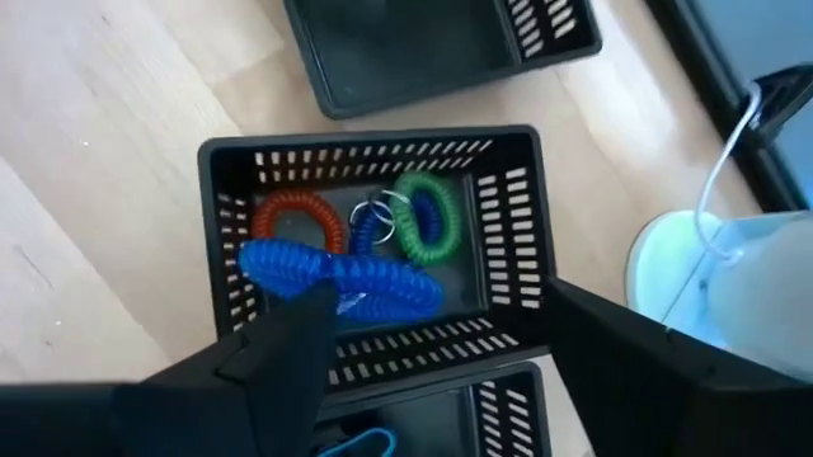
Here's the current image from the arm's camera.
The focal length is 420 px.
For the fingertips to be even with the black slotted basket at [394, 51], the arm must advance 0.165 m.
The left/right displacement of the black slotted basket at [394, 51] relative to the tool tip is 0.017 m left.
